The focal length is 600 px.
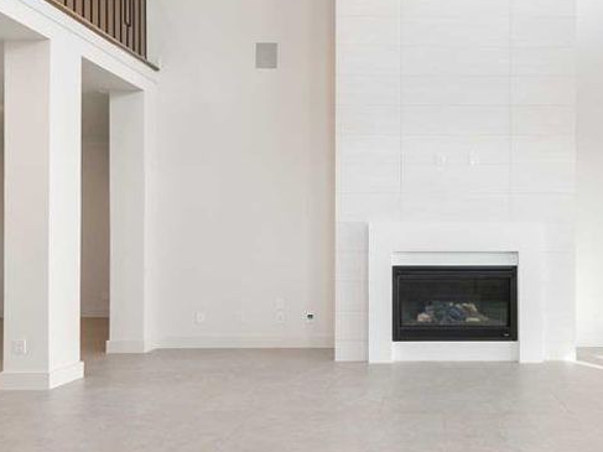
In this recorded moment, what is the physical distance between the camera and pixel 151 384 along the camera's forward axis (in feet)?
16.3

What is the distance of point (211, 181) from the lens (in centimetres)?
665

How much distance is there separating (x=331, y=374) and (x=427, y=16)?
348cm

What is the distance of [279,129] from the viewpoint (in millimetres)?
6527

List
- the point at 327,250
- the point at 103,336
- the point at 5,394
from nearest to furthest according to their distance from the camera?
the point at 5,394 < the point at 327,250 < the point at 103,336

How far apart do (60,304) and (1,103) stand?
3.54 metres

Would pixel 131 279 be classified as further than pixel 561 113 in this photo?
Yes

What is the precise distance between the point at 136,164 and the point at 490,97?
3648 millimetres

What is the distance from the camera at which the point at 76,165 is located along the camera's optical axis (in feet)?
17.7

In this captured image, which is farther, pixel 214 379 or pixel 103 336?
pixel 103 336

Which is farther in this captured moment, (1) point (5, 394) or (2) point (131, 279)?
(2) point (131, 279)

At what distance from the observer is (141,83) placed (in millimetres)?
6484

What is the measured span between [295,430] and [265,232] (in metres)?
3.19

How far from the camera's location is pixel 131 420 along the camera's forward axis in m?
3.97

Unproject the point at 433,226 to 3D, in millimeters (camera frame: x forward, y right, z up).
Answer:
(5545, 1273, 2)

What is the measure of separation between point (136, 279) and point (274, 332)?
1.48 meters

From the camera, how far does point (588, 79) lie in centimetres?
603

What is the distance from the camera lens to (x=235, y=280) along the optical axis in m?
6.58

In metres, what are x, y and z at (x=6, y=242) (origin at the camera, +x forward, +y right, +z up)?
(5.10, -2.16, -0.13)

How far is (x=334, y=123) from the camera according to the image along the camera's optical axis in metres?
6.19

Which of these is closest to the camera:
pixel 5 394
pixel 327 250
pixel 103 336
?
pixel 5 394

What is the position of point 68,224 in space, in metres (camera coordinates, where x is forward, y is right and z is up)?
(5.24, -1.78, 0.01)

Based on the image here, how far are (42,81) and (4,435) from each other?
8.56ft
